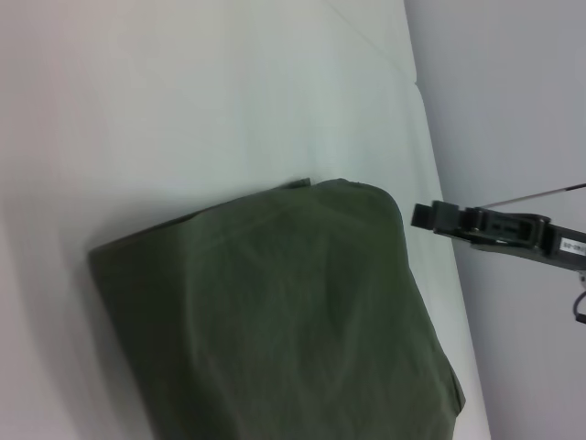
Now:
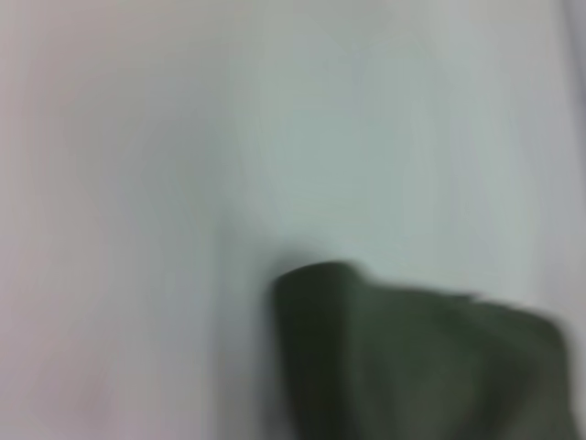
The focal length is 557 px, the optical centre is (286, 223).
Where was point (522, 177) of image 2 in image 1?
[350, 49]
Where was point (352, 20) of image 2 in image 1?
out of view
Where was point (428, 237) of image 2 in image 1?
[230, 105]
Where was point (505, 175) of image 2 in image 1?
[330, 45]
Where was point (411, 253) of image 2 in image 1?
[205, 121]
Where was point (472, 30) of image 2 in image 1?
out of view
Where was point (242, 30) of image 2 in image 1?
out of view
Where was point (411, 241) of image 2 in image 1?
[206, 108]
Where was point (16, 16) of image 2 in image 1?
out of view
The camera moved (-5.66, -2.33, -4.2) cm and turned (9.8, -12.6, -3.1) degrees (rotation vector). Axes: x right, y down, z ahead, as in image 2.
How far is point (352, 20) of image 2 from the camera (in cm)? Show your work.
In image 1: out of view, so can't triangulate
Depth ≈ 38.9 cm
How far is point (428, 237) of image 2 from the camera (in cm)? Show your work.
In image 1: (230, 105)
Lens distortion: small
Without the rotation = (230, 105) rotated by (-9.8, 12.6, 3.1) degrees = (357, 203)
Disparity in x = 357 − 428 = -71 px
Pixels from centre = 357 − 286 = 71 px
Depth = (focal length × move right − pixels from centre × move ahead) ÷ disparity = (557 × (-5.66) − 71 × (-4.2)) ÷ (-71) = (-3152.62 − (-298.2)) ÷ (-71) = -2854.42 ÷ (-71) = 40.2 cm
